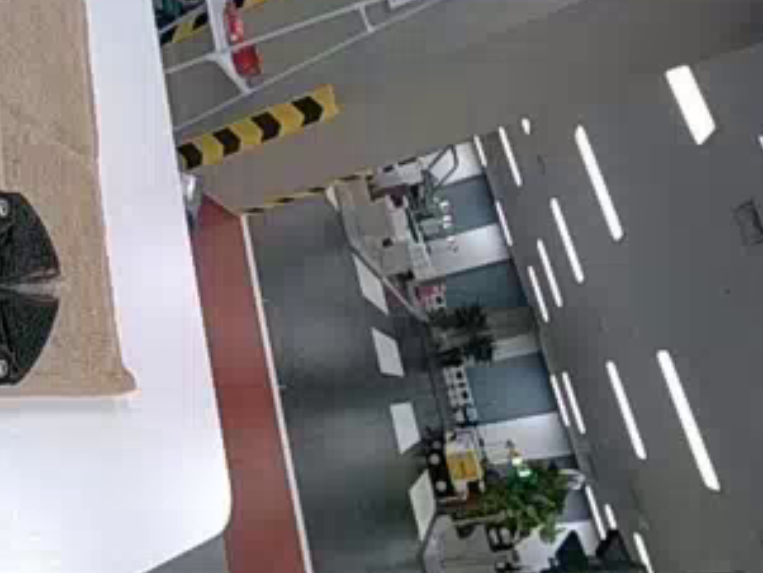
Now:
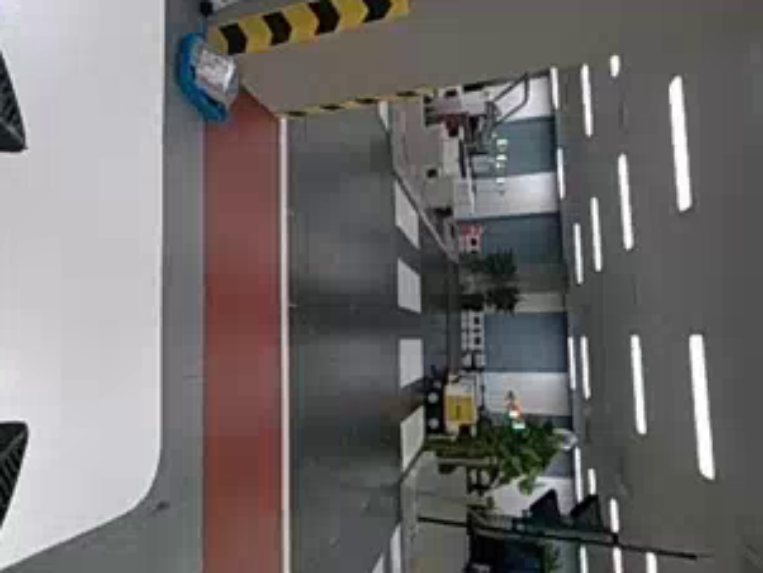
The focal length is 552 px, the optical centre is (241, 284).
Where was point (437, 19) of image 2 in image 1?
[364, 114]
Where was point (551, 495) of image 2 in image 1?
[573, 537]
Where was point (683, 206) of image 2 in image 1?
[616, 236]
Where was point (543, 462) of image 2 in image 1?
[558, 506]
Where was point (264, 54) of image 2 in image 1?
[219, 164]
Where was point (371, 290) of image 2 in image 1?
[352, 361]
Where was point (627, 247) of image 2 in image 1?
[579, 280]
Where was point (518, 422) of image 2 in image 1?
[523, 469]
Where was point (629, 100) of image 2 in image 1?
[545, 150]
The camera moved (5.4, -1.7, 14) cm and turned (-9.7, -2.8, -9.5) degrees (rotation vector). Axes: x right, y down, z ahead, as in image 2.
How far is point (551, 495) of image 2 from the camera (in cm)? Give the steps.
Match in image 1: (573, 537)
Lens distortion: small
With the camera's turn undone = (573, 537) rotated by (9.7, 2.8, 9.5) degrees = (549, 487)
Parallax in y = 487 - 495 = -8 px, too small to triangulate
Depth ~ 549.0 cm
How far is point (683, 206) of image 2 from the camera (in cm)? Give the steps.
Match in image 1: (616, 236)
Lens distortion: small
With the camera's turn undone = (616, 236) rotated by (9.7, 2.8, 9.5) degrees = (676, 206)
Parallax in x = 676 - 683 = -7 px, too small to triangulate
Depth ~ 515.3 cm
